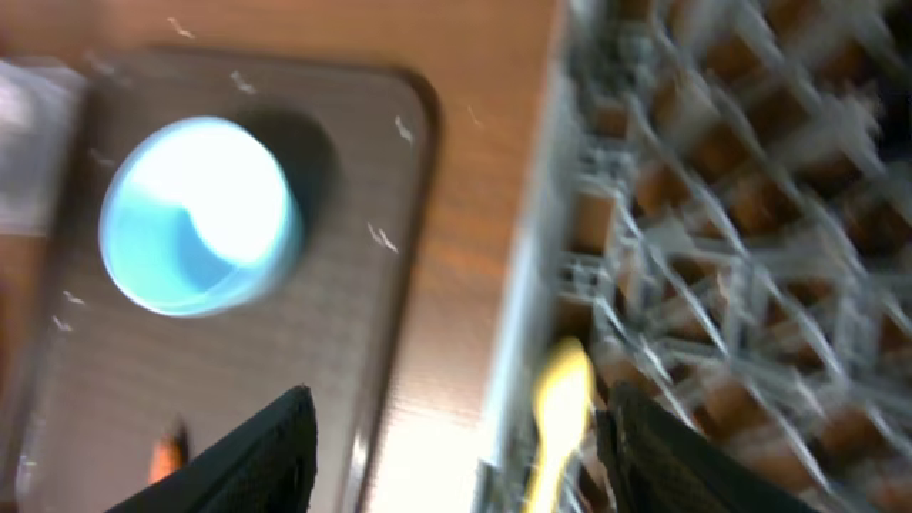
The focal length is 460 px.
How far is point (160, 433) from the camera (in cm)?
33.9
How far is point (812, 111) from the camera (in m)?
0.23
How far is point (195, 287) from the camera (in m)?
0.31
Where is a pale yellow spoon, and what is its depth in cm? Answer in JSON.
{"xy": [565, 384], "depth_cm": 23.3}
